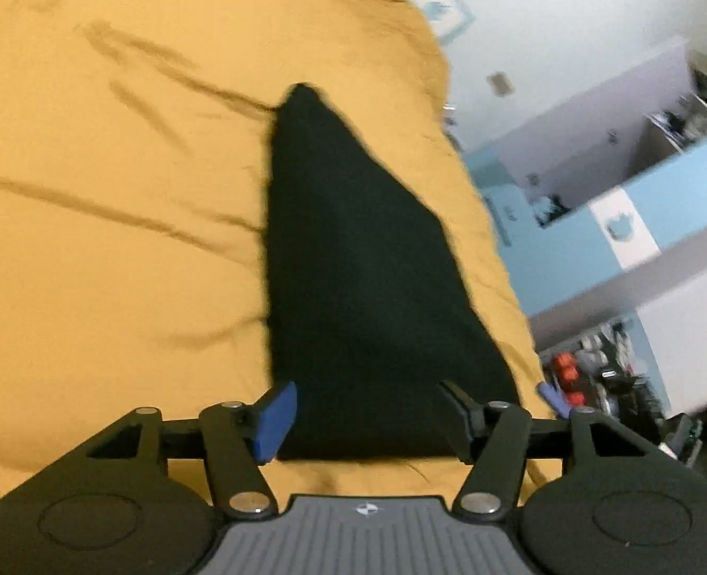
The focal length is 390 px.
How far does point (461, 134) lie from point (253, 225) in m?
2.325

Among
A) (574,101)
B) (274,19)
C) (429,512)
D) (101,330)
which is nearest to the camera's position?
(429,512)

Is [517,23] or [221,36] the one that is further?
[517,23]

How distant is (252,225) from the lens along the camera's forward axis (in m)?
0.276

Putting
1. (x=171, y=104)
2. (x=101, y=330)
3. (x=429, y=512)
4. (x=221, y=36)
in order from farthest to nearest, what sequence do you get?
1. (x=221, y=36)
2. (x=171, y=104)
3. (x=101, y=330)
4. (x=429, y=512)

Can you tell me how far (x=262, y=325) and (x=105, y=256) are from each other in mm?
105

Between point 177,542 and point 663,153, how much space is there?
2.466m

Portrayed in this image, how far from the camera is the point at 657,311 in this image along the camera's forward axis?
1.738 meters

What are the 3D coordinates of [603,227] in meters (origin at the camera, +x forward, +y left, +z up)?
(1.583, -1.180, 0.291)

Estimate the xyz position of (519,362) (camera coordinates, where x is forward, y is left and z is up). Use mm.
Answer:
(668, -305, -137)

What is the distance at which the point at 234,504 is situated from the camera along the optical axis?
61 millimetres

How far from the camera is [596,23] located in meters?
1.538

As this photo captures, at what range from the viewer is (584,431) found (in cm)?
7.7

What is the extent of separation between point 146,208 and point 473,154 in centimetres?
244.1

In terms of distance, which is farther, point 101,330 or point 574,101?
point 574,101

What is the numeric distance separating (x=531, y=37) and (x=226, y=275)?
226.6cm

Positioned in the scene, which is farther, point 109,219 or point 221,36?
point 221,36

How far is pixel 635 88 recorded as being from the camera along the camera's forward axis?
57.75 inches

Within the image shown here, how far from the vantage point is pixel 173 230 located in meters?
0.213

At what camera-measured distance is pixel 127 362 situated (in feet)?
0.506

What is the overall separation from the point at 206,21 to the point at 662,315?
7.812ft

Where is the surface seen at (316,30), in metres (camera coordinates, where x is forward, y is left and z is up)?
(0.774, 0.091, 0.597)

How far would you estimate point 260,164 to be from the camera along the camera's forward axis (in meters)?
0.321
